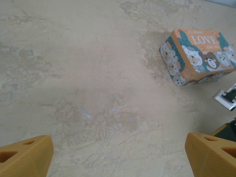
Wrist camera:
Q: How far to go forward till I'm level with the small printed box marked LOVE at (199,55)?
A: Approx. 26.5 cm
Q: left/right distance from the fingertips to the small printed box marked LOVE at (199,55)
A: 19.1 cm right
